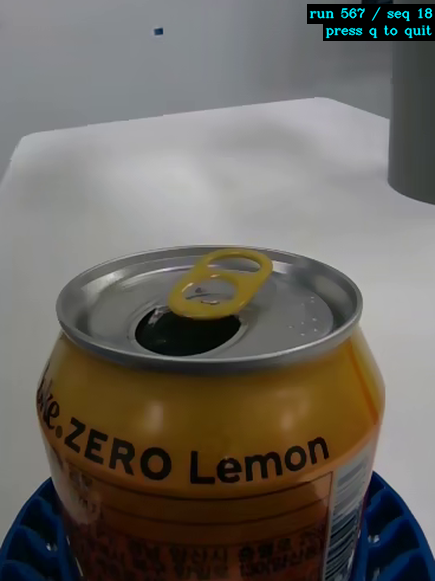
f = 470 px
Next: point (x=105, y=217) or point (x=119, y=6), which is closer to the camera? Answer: Point (x=105, y=217)
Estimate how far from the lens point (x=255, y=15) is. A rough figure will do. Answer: 1.55 meters
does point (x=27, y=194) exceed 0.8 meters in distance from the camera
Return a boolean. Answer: False
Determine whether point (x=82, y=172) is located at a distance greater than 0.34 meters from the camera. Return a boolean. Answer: True
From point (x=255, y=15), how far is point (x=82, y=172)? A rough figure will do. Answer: 1.20 meters
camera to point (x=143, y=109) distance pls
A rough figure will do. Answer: 1.64 meters
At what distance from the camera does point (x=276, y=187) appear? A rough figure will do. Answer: 0.56 meters
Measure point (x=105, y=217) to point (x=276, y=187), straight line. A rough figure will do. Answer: 0.20 meters
